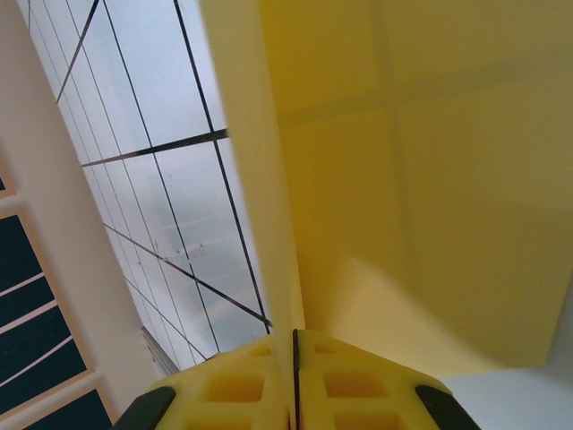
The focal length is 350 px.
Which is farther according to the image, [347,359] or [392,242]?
[392,242]

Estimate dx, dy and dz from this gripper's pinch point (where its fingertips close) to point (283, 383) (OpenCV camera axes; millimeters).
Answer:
(-3, -4, -29)

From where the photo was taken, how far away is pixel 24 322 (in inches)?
22.92

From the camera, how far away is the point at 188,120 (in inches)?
7.09

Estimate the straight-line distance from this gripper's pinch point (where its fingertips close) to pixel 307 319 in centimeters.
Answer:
6.2

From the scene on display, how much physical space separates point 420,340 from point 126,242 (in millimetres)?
443

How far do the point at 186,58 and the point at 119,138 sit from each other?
18.0cm

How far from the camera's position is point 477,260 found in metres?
0.081

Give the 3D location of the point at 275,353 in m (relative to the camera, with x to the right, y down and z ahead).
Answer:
(-0.002, 0.029, 0.075)

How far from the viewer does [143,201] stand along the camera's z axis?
1.039 ft

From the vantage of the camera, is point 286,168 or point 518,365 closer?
point 518,365

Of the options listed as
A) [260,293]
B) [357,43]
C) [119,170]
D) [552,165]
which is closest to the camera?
[552,165]

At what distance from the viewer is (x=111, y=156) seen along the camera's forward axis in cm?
36.3

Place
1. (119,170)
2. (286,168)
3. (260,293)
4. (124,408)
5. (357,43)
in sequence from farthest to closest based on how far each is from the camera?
(124,408)
(119,170)
(260,293)
(286,168)
(357,43)

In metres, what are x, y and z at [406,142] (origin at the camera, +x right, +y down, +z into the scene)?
(0.029, -0.018, 0.085)

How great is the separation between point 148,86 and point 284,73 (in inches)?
5.21

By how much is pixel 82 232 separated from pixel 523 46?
0.683 m

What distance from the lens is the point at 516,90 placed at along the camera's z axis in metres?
0.064

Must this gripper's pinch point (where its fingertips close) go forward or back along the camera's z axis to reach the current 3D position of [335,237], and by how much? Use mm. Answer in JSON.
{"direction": "forward", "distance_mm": 26}

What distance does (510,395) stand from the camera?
0.285 feet

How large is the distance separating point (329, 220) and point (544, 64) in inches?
2.80

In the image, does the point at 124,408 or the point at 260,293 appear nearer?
the point at 260,293

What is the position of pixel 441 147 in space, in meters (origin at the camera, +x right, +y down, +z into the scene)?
(0.035, -0.016, 0.079)

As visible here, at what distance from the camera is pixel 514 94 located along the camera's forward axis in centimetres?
6.4

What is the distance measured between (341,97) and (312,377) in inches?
2.78

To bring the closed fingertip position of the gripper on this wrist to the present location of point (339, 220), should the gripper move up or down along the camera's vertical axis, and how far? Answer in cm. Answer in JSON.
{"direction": "up", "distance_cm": 3.4}

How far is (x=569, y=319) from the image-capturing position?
0.230 ft
